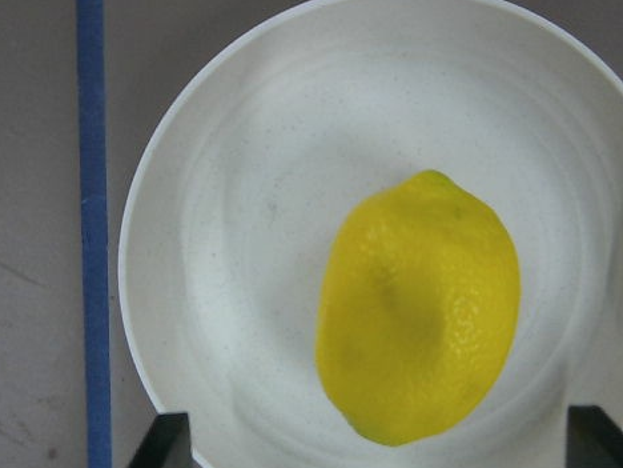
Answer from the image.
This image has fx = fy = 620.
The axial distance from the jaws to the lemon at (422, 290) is 1.9 cm.
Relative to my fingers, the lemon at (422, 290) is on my right.
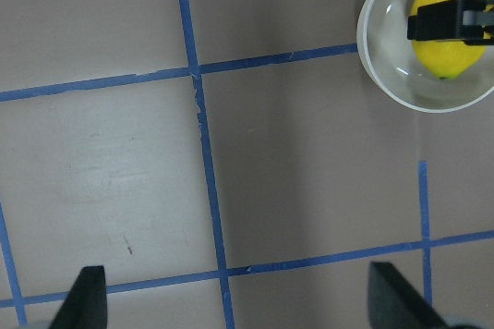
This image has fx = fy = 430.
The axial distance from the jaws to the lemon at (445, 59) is 25.8 cm.
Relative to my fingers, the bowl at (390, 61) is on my right.
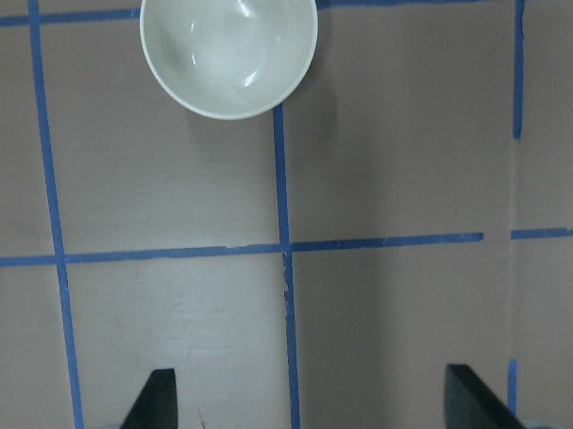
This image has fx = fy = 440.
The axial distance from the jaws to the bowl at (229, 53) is 30.1 cm.
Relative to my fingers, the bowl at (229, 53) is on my left.
